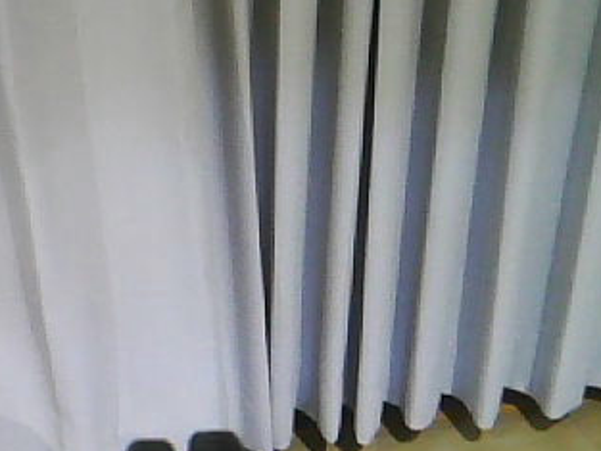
the pale pleated curtains located at [448, 133] camera range:
1.38 metres
the spot at pixel [402, 48] camera range:
1.30 metres
the spot at pixel [108, 428] depth (from camera):
1.23 metres
the spot at pixel [256, 313] depth:
1.40 metres
closer to camera (the spot at pixel [561, 344] vs the spot at pixel [194, 279]):
The spot at pixel [194, 279]
